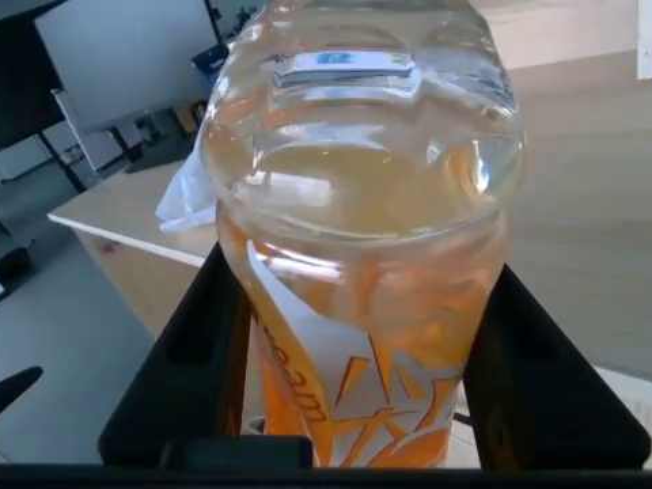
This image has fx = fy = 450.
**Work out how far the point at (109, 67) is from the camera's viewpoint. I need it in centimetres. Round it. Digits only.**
113

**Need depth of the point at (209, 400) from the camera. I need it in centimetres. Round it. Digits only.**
7

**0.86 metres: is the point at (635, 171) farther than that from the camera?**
No.

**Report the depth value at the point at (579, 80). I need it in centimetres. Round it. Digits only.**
54

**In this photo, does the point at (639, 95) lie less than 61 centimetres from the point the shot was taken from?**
Yes.

